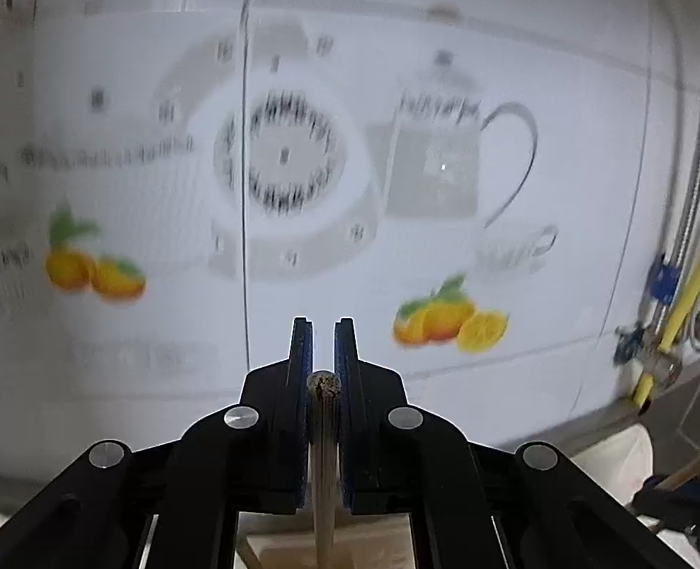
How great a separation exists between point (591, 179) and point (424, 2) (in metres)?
0.192

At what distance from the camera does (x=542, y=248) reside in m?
0.314

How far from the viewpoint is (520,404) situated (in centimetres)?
38.8

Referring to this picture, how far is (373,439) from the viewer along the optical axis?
0.274 ft

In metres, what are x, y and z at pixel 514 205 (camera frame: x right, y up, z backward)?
(0.117, 0.053, -0.290)

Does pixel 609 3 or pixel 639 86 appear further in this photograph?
pixel 639 86

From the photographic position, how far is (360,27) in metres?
0.213

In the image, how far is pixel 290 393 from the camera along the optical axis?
3.74 inches

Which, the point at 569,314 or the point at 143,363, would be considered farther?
the point at 569,314

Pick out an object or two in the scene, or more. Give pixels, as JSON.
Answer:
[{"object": "wooden chopstick", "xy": [323, 471]}]

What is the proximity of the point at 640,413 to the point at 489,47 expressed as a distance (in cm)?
47.5

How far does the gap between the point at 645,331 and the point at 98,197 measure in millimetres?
485

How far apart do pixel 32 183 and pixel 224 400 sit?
19.1cm

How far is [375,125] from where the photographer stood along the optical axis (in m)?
0.240

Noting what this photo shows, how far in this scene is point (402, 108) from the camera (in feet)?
0.787

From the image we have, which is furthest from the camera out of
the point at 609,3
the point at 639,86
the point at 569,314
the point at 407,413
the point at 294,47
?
the point at 569,314

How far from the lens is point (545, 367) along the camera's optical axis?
37.5 centimetres

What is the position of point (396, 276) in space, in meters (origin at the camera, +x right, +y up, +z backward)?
(0.030, 0.005, -0.286)
